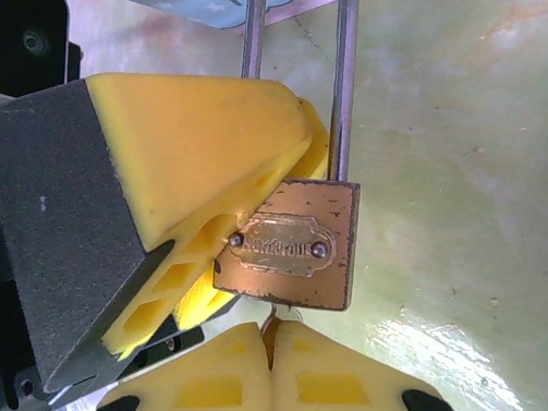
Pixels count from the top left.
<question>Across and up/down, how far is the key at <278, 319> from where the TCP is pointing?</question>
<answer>2 mm to the right, 7 mm up.</answer>
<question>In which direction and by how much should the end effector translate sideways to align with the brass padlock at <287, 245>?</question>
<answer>3 mm to the right.</answer>
